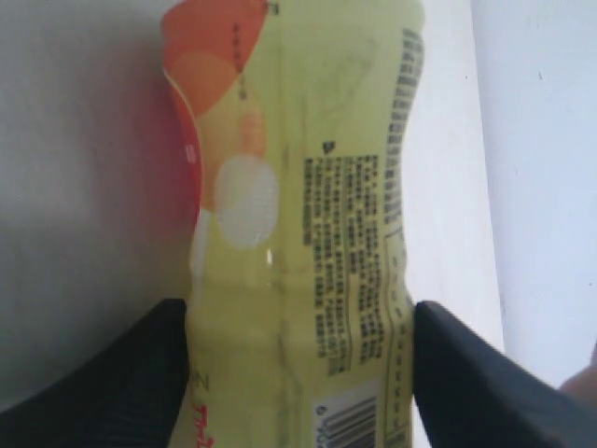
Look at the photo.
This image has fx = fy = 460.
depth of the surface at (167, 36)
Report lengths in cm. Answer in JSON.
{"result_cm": 10.0}
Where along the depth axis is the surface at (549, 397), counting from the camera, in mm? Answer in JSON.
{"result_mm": 75}
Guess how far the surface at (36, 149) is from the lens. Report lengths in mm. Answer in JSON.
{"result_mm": 102}
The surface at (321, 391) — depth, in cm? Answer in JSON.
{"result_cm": 9.8}
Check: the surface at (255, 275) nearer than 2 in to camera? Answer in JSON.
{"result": false}
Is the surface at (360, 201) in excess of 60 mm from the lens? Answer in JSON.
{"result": true}
